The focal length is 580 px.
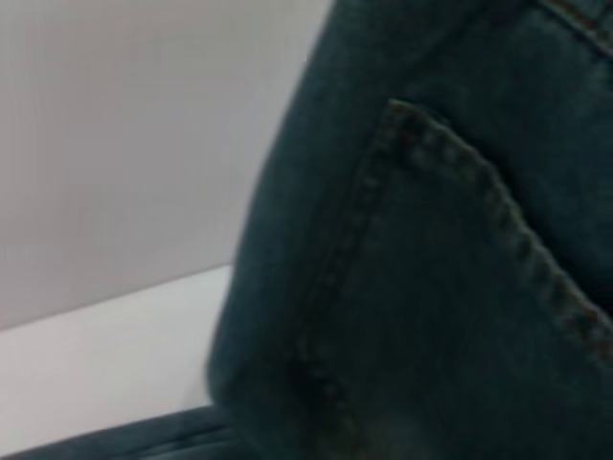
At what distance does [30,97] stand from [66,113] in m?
0.019

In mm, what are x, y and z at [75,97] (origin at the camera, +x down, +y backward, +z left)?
(-67, -291, 111)

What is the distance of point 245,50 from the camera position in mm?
335

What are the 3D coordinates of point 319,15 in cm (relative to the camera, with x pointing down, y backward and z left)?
(-13.0, -35.3, -1.2)

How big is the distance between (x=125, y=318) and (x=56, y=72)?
139mm

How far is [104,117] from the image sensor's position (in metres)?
0.305

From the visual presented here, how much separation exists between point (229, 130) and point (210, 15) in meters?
0.069

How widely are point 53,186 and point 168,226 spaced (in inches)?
2.95

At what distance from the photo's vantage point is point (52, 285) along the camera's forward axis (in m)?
0.330

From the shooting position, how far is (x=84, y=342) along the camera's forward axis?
1.038 ft

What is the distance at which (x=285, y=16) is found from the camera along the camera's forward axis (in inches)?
13.38

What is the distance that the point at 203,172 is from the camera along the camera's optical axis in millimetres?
359

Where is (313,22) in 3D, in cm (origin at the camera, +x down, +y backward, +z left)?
(-12.7, -35.3, -0.8)

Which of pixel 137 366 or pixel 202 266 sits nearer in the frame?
pixel 137 366

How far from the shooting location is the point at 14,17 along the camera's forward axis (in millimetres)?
258

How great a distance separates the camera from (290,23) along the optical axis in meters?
0.344

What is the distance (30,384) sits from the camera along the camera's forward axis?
11.26 inches

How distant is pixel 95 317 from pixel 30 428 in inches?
3.32

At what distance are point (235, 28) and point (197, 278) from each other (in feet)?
0.514

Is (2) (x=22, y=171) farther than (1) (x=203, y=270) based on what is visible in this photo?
No

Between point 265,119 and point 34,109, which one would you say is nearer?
point 34,109
